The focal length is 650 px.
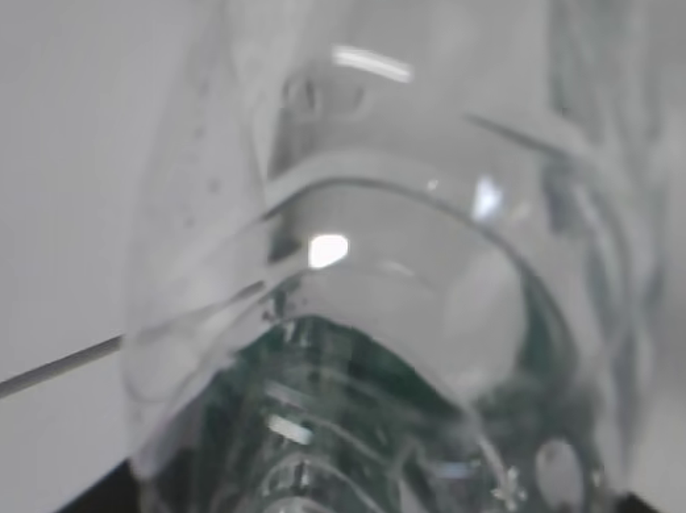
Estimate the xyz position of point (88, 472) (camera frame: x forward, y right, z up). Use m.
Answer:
(0.354, -0.135, -0.115)

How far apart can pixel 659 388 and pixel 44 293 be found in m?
0.28

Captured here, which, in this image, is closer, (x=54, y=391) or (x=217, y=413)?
(x=217, y=413)

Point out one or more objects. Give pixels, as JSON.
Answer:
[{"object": "clear bottle", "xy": [393, 307]}]

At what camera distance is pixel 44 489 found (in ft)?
1.12

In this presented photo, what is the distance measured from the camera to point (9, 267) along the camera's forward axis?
1.069 feet

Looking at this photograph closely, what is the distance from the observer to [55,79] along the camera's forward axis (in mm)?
335

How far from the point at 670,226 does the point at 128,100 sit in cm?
27.8

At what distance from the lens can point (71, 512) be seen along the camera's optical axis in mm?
76

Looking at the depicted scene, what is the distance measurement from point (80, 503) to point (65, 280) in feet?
0.94

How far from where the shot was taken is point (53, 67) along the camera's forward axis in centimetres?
33.4

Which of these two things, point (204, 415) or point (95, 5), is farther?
point (95, 5)

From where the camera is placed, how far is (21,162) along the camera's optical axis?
0.33 meters

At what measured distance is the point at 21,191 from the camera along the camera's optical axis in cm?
32.7

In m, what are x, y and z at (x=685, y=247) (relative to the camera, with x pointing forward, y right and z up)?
(0.204, 0.108, 0.003)

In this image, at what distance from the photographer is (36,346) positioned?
334mm

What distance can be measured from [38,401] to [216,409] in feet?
0.91
